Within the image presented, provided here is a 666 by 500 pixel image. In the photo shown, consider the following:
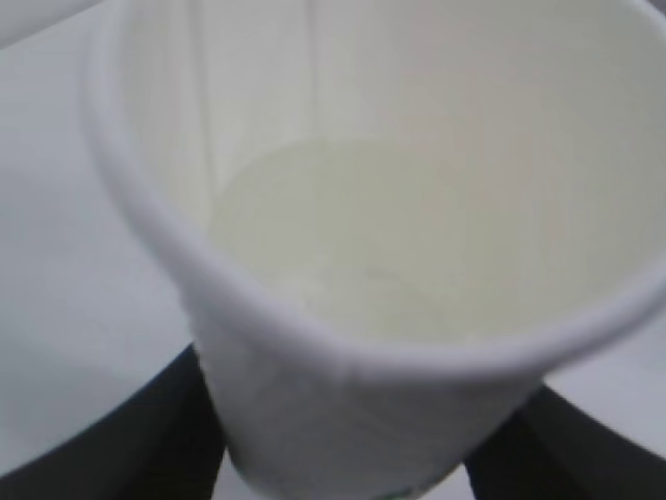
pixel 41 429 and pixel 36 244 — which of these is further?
pixel 36 244

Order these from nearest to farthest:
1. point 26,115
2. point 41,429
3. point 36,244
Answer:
point 41,429 < point 36,244 < point 26,115

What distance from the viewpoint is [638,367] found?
0.237m

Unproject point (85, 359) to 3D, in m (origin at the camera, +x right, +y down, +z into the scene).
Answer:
(-0.106, 0.054, 0.221)

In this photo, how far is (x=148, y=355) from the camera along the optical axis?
0.736 ft

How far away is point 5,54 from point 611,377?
47.8cm

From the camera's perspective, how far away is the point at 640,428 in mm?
214

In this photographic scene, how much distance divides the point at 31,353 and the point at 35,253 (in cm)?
6.2

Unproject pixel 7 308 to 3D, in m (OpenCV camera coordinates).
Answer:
(-0.150, 0.035, 0.238)

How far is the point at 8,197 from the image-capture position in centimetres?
29.2

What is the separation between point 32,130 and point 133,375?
213mm

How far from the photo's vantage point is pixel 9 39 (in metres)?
0.402

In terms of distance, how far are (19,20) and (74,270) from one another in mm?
270

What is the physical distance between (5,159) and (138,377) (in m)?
0.188

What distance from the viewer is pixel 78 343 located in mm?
227

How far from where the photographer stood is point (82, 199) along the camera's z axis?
296 millimetres

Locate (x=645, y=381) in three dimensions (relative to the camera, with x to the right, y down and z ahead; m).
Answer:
(0.140, 0.066, 0.231)

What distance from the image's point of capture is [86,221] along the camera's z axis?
28.3 cm

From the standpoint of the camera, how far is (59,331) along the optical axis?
0.230 m

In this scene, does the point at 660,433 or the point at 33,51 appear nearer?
the point at 660,433

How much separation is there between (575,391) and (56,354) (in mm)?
225

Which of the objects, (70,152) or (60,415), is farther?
(70,152)

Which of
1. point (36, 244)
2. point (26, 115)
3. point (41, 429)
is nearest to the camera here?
point (41, 429)
